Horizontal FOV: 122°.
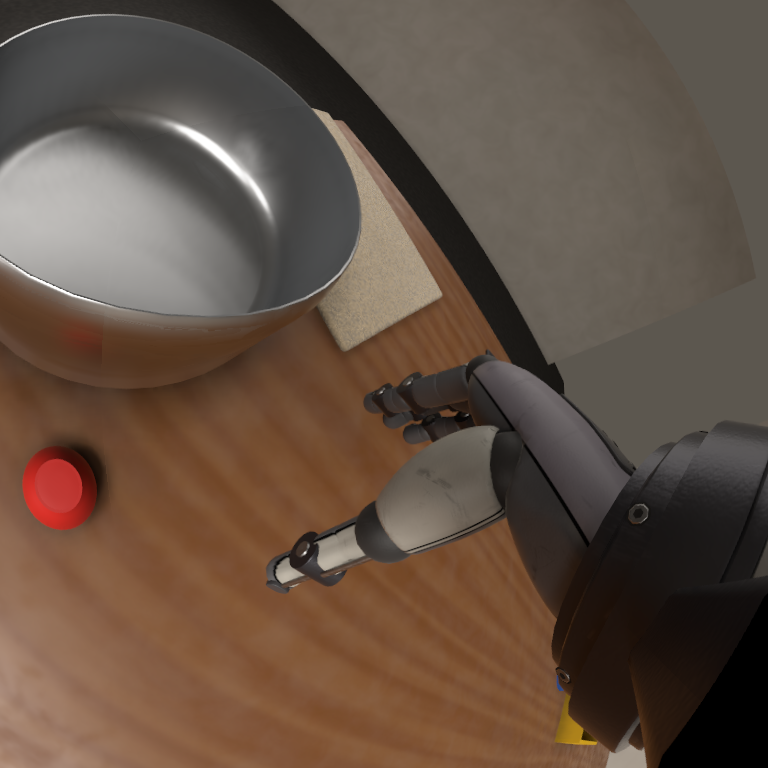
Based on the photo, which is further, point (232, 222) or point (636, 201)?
point (636, 201)

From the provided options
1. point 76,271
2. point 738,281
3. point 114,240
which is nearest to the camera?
point 76,271

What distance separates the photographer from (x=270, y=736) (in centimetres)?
19.7

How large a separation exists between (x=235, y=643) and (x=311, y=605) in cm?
8.5

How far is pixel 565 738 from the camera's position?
513mm

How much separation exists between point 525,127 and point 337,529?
4.784 meters

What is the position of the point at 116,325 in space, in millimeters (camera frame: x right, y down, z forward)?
(-124, -27, 133)

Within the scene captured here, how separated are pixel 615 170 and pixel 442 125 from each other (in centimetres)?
221.1

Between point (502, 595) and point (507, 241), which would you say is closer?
point (502, 595)

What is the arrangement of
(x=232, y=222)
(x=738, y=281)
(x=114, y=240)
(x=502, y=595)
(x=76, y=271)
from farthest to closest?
(x=738, y=281)
(x=502, y=595)
(x=232, y=222)
(x=114, y=240)
(x=76, y=271)

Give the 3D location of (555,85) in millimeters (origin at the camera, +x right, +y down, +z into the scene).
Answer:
(2002, -3485, 2837)

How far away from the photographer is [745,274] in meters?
2.944

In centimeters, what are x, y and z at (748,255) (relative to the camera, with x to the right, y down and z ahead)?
(485.6, -171.2, 279.4)

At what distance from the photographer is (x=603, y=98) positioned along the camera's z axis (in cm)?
268.9

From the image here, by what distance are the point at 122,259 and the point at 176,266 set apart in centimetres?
5.7

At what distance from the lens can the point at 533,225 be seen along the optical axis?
4.010m

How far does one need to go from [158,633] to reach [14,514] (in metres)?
0.135

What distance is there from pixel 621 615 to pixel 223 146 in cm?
52.8

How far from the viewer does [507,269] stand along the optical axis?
176.83 inches

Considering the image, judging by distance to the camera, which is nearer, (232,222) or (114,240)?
(114,240)

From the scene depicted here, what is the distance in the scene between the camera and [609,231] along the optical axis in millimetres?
3629

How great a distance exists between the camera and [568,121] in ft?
10.019

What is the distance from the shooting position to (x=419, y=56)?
124.11 inches
